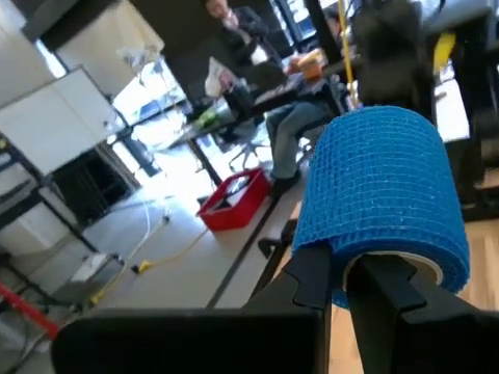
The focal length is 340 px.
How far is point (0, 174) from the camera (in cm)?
263.1
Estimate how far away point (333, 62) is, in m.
0.993
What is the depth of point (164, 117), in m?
3.753
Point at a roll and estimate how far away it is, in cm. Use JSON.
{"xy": [379, 209], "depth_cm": 9.0}
